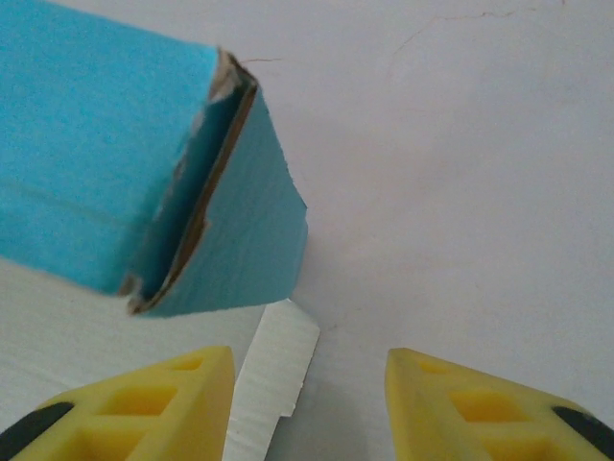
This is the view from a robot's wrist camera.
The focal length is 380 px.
1. Which is nearest the camera out of the surface at <552, 367> and the surface at <546, 76>? Tell me briefly.
The surface at <552, 367>, it seems.
2. What distance separates the surface at <552, 367> from the surface at <350, 170>? I need it in inches. Tell me briefly.
Roughly 4.8 inches in a straight line.
3. Could you estimate how far the surface at <79, 367> is from the camera? I need it in inches. Tell me briefly.
Around 5.5 inches.
4. Is the distance from the camera to the surface at <374, 250> smaller than the distance from the camera to the surface at <603, 116>? True or false?
true
5. Say the depth of the surface at <324, 371>. I need it in inches. Tell me briefly.
Roughly 5.8 inches from the viewpoint.
